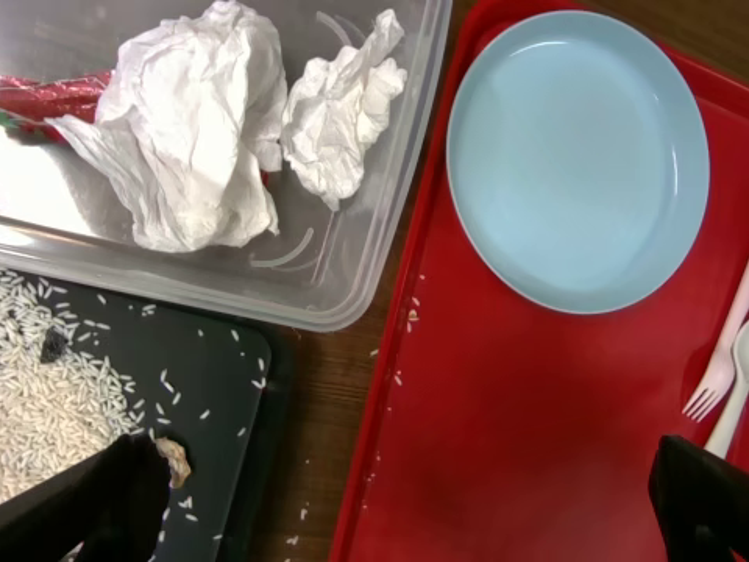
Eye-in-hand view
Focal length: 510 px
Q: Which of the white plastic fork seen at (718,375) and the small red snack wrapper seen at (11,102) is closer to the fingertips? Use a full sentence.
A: For the small red snack wrapper seen at (11,102) versus the white plastic fork seen at (718,375), the item nearer the tool tip is the small red snack wrapper.
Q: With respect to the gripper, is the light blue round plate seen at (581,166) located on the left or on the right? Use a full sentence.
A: Horizontally, the light blue round plate seen at (581,166) is offset from the gripper to the right.
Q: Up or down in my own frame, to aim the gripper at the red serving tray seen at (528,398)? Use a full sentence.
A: In gripper coordinates, pointing straight at the red serving tray seen at (528,398) requires the gripper to move down.
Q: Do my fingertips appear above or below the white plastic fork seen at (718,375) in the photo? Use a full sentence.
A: In the photo, the fingertips are below the white plastic fork seen at (718,375).
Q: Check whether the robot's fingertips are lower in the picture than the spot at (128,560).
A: No.
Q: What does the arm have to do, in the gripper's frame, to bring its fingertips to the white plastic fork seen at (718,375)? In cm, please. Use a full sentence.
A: The fingertips will meet the white plastic fork seen at (718,375) after a gripper-frame move of 21.6 centimetres right, 14.0 centimetres down and 21.7 centimetres forward.
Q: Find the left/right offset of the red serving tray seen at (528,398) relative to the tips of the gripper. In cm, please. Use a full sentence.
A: I need to move sideways to line up with the red serving tray seen at (528,398), and the move is 7.6 centimetres right.
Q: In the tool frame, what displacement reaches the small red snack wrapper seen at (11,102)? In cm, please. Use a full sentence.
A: Measured from the fingertips in the end effector's frame, the small red snack wrapper seen at (11,102) lies 17.8 centimetres left, 4.6 centimetres up and 16.6 centimetres forward.
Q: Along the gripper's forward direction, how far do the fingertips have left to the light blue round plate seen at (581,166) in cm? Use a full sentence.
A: To be level with the light blue round plate seen at (581,166), the gripper must still advance 25.8 centimetres.
